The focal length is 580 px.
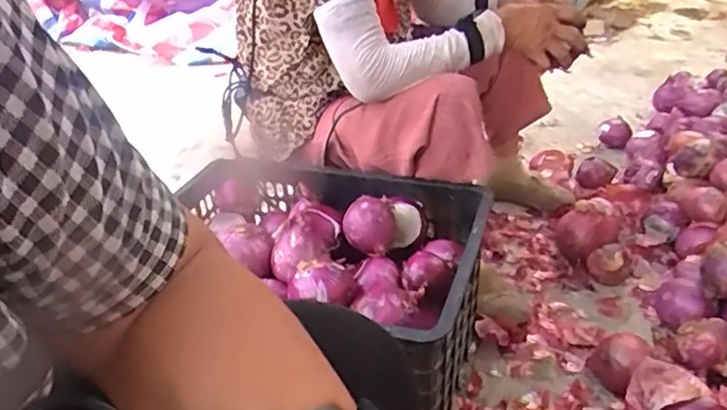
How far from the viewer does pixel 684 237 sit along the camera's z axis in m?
1.085

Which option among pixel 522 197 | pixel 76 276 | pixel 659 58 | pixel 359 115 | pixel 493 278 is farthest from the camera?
pixel 659 58

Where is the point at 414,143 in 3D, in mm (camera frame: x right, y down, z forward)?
(76, -92, 865)

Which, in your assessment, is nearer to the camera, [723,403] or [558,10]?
[723,403]

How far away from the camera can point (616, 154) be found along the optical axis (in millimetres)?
1449

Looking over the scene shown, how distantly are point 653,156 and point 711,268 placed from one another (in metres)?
0.524

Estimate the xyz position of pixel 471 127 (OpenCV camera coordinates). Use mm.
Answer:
(158, -114, 849)

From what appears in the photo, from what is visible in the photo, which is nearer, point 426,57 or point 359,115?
point 426,57

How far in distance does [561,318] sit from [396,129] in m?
0.452

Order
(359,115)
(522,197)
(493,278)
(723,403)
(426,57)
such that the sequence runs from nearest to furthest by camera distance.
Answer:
(723,403), (426,57), (359,115), (493,278), (522,197)

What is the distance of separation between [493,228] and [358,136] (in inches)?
17.81

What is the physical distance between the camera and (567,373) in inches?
36.02

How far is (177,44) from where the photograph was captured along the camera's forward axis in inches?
89.08

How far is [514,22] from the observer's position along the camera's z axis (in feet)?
3.012

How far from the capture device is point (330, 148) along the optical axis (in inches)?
38.58

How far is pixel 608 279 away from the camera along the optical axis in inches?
41.85

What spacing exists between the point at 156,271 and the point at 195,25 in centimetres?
221.8

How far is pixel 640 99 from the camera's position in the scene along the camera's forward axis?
1.745 meters

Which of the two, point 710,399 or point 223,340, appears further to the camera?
point 710,399

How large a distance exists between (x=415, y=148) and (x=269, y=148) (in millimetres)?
301

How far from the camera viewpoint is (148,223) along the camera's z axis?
289 millimetres

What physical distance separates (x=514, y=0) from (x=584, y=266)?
19.75 inches

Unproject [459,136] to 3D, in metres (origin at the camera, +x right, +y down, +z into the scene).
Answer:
(0.141, -0.100, 0.849)
